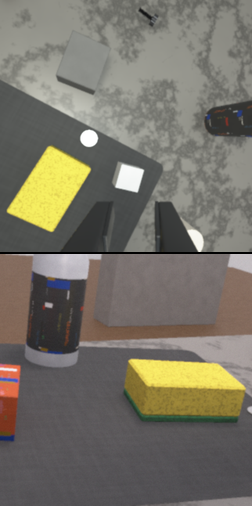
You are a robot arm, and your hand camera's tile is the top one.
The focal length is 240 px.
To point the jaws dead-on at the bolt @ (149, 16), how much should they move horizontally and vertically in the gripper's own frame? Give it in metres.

right: 0.009 m / up: 0.092 m

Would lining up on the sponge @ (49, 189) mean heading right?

no

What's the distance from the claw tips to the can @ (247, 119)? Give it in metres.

0.253 m

